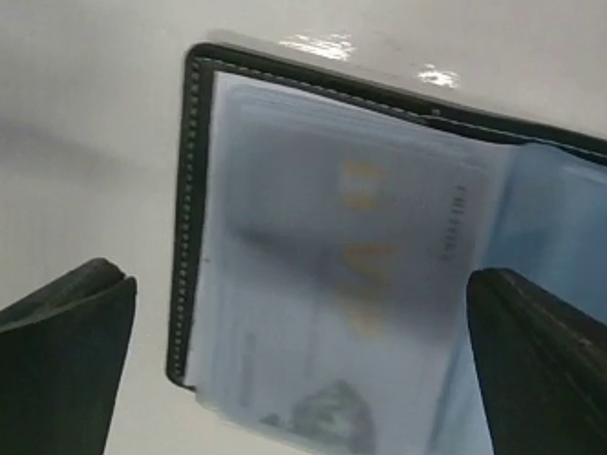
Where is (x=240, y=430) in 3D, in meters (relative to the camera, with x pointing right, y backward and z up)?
(-0.019, -0.218, -0.060)

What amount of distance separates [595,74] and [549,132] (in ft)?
0.05

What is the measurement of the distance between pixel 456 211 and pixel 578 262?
0.03m

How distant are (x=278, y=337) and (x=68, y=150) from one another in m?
0.08

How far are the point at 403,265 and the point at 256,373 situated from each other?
53 millimetres

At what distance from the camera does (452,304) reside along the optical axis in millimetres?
167

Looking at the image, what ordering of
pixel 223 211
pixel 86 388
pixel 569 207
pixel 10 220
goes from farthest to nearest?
1. pixel 10 220
2. pixel 223 211
3. pixel 569 207
4. pixel 86 388

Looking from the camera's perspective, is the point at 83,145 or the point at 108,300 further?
the point at 83,145

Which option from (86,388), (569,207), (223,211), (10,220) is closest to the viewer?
(86,388)

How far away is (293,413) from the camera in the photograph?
19.6 centimetres

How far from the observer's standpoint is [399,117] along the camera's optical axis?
0.505 feet

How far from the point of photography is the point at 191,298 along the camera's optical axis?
0.20 meters

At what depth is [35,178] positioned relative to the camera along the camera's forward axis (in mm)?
205

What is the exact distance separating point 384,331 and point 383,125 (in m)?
0.05

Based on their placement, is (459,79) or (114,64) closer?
(459,79)

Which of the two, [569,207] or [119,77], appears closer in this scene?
[569,207]

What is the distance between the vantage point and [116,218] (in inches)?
7.89

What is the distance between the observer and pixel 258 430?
0.696 ft

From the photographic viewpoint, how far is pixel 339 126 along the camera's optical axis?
0.16 m

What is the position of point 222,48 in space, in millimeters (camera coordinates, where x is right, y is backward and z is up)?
(-19, -166, 42)

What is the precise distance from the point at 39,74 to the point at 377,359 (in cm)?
11.5

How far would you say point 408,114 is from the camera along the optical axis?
154 mm

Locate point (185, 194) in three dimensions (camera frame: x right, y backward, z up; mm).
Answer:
(-30, -185, 9)
